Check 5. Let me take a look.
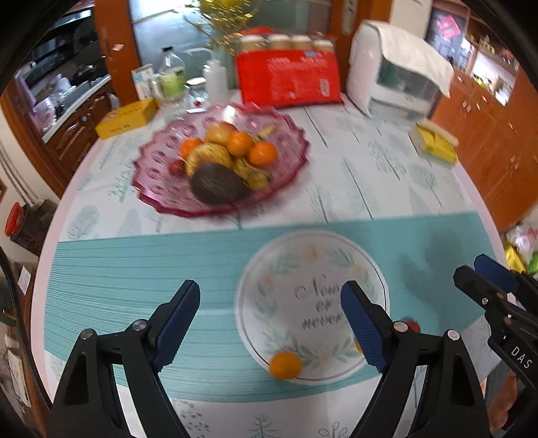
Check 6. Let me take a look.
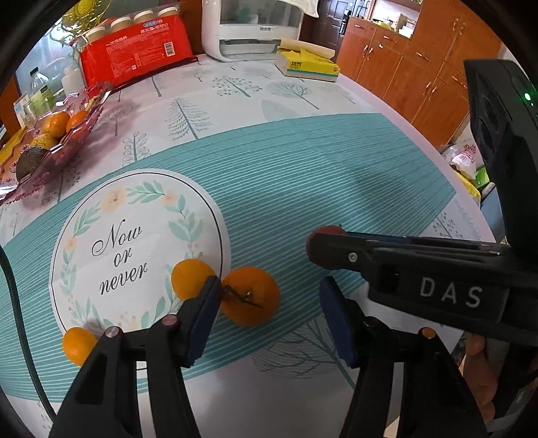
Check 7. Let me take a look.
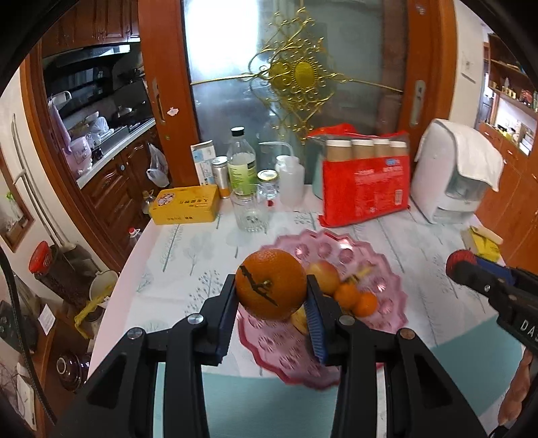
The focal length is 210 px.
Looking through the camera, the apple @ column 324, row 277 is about 31 cm away.
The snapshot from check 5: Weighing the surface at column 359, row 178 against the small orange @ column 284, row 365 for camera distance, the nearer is the small orange @ column 284, row 365.
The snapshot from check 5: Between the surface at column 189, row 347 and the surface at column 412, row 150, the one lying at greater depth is the surface at column 412, row 150.
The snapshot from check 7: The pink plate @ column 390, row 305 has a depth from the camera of 28 cm.
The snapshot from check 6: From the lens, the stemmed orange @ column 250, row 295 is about 12 cm away.
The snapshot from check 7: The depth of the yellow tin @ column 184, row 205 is 50 cm.
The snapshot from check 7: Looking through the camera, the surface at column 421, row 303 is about 32 cm away.
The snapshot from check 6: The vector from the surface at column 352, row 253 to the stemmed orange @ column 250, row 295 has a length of 6 cm.
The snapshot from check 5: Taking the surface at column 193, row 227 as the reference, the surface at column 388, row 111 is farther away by 16 cm.
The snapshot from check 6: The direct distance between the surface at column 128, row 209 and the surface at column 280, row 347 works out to 18 cm.
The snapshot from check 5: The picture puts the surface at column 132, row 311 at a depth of 22 cm.
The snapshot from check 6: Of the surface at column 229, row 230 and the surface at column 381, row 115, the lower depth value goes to the surface at column 229, row 230.
